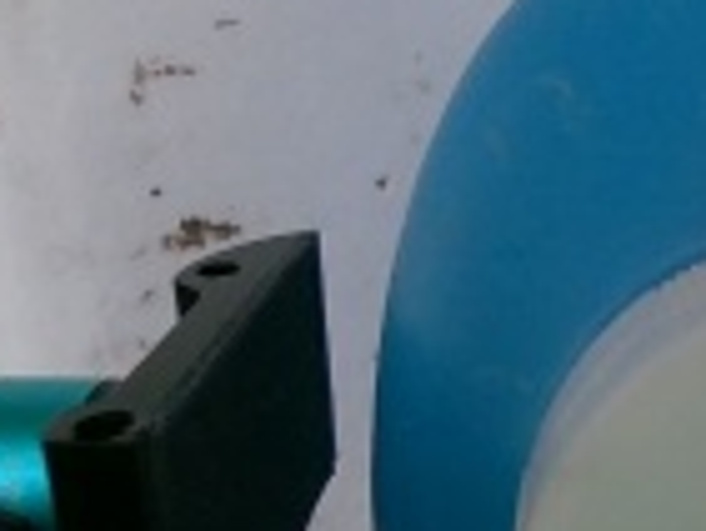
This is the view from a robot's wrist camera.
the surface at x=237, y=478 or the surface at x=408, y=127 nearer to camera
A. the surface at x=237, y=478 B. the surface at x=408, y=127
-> A. the surface at x=237, y=478
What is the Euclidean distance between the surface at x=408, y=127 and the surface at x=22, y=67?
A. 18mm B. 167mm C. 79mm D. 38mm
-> C. 79mm
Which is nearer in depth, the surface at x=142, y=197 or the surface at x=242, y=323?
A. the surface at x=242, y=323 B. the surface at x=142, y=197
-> A. the surface at x=242, y=323
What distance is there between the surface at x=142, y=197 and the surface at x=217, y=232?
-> 17mm
